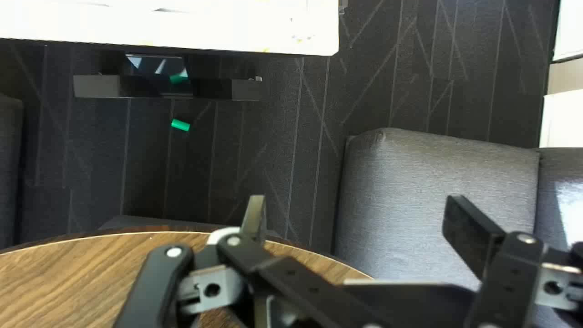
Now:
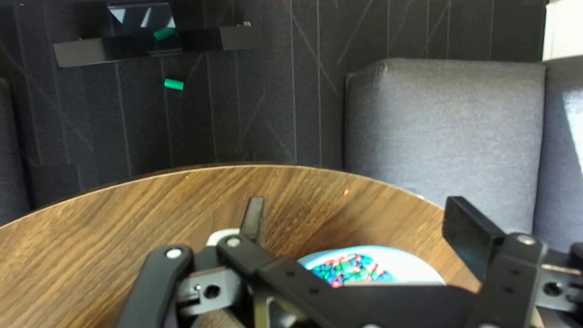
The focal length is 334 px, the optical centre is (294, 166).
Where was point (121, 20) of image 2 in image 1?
[137, 66]
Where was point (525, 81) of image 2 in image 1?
[519, 165]
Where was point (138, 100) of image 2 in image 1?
[143, 136]
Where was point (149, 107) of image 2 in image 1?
[153, 144]
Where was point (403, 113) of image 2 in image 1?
[396, 182]
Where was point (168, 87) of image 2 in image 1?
[174, 127]
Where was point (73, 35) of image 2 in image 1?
[95, 69]
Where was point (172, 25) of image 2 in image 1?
[184, 75]
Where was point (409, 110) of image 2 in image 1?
[402, 180]
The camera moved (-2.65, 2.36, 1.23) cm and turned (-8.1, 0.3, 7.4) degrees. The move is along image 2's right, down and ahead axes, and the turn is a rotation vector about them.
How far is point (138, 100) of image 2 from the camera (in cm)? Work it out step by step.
In image 1: (143, 136)
Lens distortion: small
Corrected for the turn = (143, 136) rotated by (8.1, -0.3, -7.4) degrees = (132, 108)
Parallax in y = 108 - 100 = 8 px, too small to triangulate
Depth ~ 117.9 cm
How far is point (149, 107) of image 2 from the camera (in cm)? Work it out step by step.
In image 1: (153, 144)
Lens distortion: small
Corrected for the turn = (153, 144) rotated by (8.1, -0.3, -7.4) degrees = (144, 115)
Parallax in y = 115 - 107 = 8 px, too small to triangulate
Depth ~ 119.0 cm
